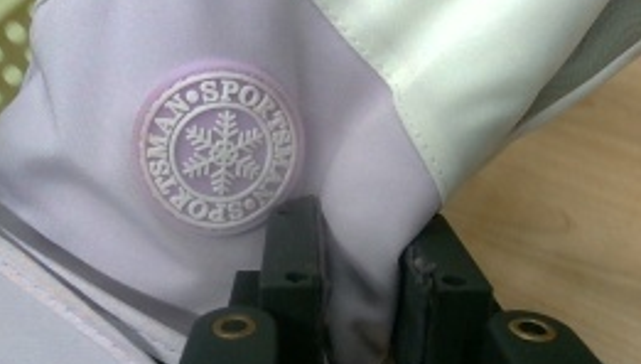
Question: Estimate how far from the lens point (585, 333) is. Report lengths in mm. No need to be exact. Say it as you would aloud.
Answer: One hundred ninety-six millimetres.

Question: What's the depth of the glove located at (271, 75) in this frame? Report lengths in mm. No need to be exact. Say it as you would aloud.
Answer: Ninety millimetres.

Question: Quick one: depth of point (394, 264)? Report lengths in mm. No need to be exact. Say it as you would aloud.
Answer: Ninety-three millimetres.

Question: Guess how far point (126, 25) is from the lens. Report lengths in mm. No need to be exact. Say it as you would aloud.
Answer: Eighty-seven millimetres.

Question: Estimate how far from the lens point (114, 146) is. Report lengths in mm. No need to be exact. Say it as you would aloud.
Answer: Ninety-one millimetres.

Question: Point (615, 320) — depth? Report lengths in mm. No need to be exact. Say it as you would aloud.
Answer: One hundred ninety-seven millimetres.

